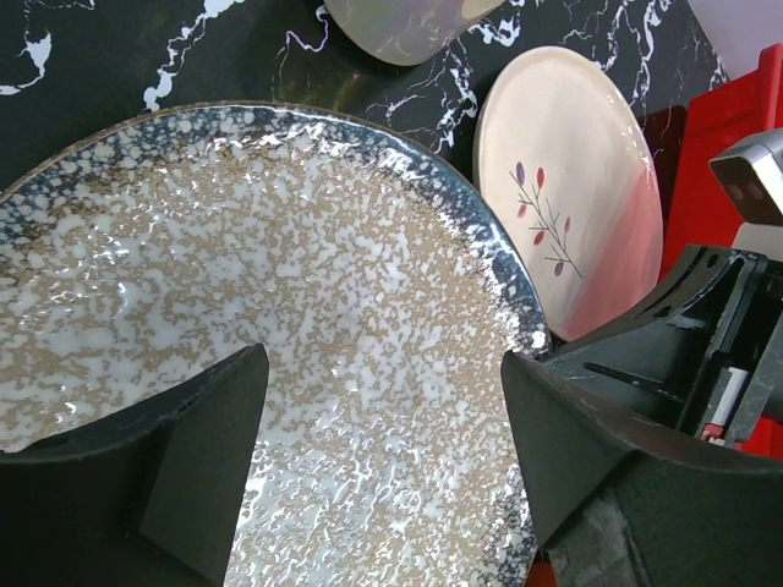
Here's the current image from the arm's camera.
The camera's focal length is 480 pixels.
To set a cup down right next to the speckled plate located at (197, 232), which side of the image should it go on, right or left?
Left
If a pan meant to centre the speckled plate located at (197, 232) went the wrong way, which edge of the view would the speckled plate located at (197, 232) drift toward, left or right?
Left
